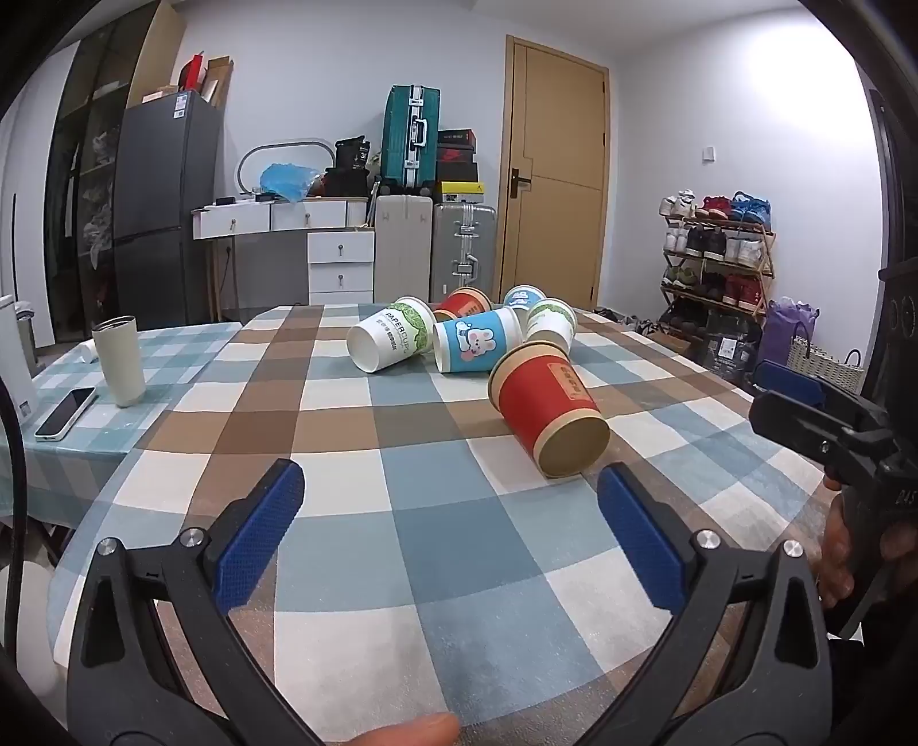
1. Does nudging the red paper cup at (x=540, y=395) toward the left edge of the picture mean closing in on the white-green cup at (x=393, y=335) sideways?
yes
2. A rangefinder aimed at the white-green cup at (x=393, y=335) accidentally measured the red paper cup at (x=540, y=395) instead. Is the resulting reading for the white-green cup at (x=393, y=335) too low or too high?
too low
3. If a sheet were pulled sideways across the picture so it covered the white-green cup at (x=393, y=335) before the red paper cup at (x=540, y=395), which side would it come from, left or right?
left
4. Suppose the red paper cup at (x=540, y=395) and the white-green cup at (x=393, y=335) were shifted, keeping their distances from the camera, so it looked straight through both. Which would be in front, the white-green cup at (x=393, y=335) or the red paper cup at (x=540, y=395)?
the red paper cup
